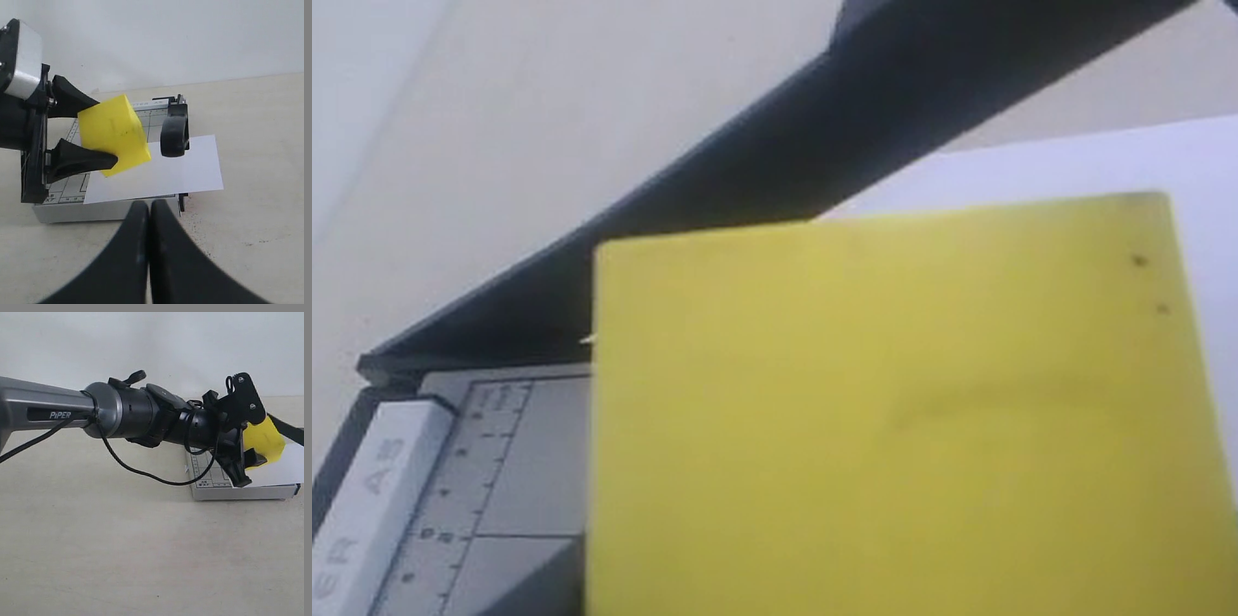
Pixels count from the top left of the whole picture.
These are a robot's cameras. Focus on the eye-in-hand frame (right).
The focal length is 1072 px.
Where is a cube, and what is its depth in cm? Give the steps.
Pixel: (922, 534)
Edges: (588, 566), (1231, 501)
Apparent span = √((1231 - 588)² + (566 - 501)²) = 646 px
Real span ≈ 6.2 cm
Distance = focal length × real span / apparent span = 1072 × 6.2 / 646 = 10.3 cm
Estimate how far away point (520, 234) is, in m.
0.371
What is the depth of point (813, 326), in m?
0.111
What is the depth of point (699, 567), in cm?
10.2
